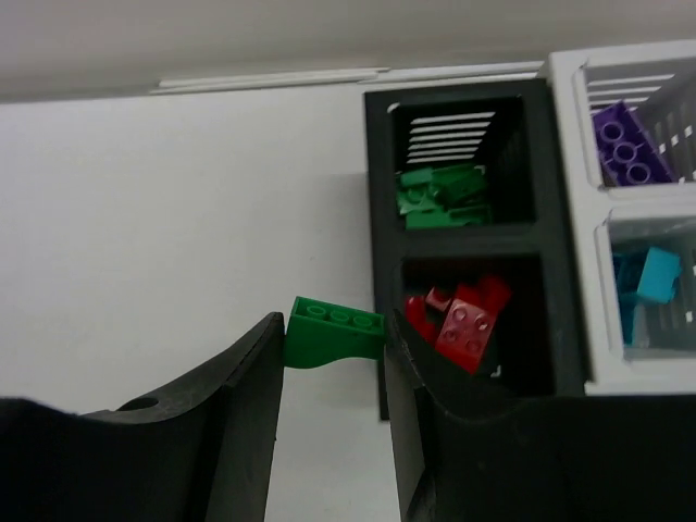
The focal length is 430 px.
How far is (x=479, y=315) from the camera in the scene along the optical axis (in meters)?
0.290

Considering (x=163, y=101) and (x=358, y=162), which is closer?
(x=358, y=162)

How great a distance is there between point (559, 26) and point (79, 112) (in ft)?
1.483

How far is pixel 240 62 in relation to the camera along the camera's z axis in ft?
1.349

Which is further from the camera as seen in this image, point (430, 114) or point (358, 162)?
point (358, 162)

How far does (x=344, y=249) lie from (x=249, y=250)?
84 mm

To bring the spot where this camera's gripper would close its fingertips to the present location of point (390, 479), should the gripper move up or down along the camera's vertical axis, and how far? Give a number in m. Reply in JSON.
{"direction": "down", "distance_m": 0.151}

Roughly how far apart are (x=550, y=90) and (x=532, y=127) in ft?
0.093

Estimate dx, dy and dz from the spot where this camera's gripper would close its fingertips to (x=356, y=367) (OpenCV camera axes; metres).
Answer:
(0.010, 0.066, 0.205)

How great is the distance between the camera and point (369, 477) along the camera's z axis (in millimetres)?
340

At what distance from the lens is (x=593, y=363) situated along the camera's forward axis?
21.7 centimetres

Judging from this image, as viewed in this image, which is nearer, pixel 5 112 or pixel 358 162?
pixel 358 162

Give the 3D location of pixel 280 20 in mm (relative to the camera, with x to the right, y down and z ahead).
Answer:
(-58, -203, 354)

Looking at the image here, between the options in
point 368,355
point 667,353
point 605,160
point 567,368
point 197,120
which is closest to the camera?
point 368,355

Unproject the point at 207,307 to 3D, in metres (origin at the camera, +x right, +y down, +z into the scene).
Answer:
(-0.125, 0.038, 0.374)

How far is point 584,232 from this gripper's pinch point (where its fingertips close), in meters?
0.156

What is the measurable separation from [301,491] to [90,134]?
1.248 ft

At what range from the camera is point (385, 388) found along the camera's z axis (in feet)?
0.742

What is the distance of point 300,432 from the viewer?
1.150 feet

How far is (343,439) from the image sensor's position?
347 millimetres

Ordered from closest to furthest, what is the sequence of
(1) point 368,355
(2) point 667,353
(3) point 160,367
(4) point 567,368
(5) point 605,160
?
(1) point 368,355, (4) point 567,368, (2) point 667,353, (5) point 605,160, (3) point 160,367

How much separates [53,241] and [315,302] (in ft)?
1.203

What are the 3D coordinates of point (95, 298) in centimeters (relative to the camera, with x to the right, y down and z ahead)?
(-23.0, 3.1, 38.5)

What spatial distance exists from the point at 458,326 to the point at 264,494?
209 mm

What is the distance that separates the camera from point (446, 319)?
0.960 ft

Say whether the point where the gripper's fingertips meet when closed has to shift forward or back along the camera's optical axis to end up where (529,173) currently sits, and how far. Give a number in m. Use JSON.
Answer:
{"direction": "forward", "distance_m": 0.090}

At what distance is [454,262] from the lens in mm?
243
